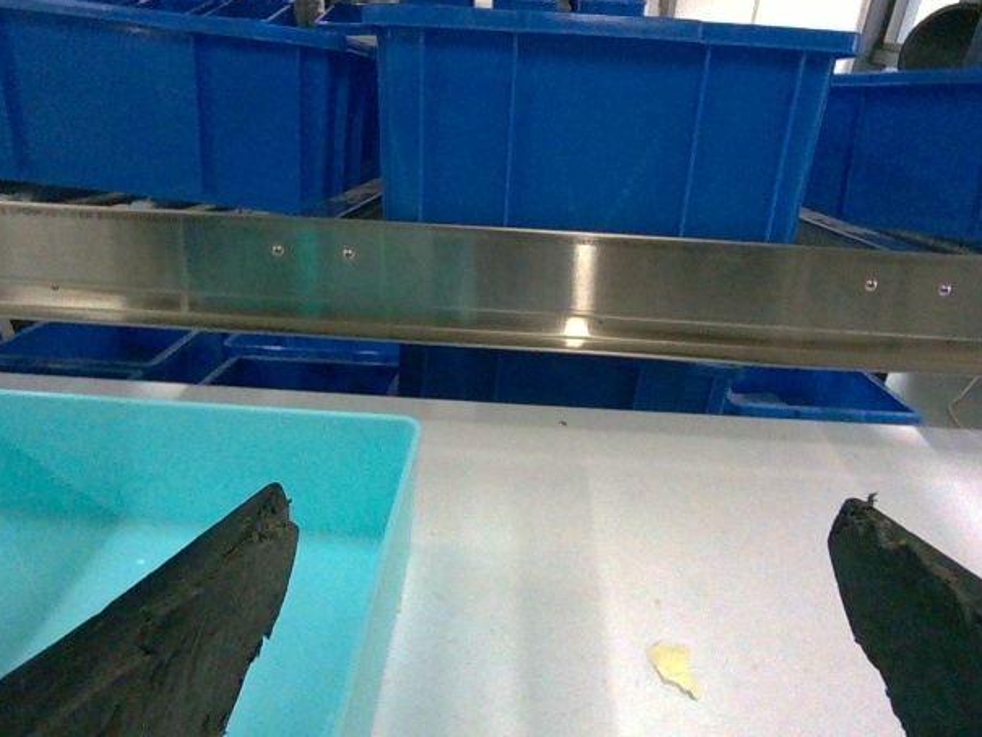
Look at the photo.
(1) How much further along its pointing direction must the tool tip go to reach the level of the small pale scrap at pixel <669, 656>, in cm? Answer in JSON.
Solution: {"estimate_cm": 16.6}
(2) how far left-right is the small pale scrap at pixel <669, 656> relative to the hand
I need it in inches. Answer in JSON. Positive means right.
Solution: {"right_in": 3.4}
